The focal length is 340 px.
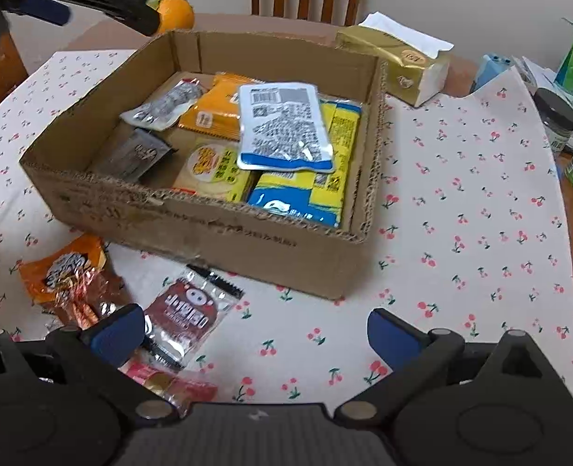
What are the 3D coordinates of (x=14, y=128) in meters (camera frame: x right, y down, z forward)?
(-0.358, -0.139, 0.339)

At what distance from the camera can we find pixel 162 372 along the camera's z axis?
194mm

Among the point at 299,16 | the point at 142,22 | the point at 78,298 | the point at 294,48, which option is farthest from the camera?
the point at 299,16

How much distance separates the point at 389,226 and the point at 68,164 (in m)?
0.283

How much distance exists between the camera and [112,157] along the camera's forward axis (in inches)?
11.16

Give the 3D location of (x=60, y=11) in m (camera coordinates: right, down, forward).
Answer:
(-0.174, -0.176, 0.187)

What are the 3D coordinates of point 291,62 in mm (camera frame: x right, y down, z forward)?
(9, -189, 351)

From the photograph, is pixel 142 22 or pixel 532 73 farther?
pixel 532 73

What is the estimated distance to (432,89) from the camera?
39.6cm

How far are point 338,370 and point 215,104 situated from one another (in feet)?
0.811

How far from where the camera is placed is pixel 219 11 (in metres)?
1.107

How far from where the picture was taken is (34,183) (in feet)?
0.698

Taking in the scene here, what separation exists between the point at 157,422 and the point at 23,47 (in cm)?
218.6

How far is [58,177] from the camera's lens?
0.197 m

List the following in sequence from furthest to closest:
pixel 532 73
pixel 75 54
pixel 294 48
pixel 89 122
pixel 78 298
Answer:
1. pixel 532 73
2. pixel 75 54
3. pixel 294 48
4. pixel 89 122
5. pixel 78 298

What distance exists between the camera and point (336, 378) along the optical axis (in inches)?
8.29

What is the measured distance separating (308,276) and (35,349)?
0.169m

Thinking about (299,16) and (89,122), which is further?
(299,16)

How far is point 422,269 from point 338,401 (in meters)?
0.123

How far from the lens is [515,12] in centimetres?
84.0

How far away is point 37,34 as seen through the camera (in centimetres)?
123.8

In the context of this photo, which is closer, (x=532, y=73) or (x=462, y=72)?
(x=462, y=72)

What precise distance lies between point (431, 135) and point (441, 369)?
1.142 ft
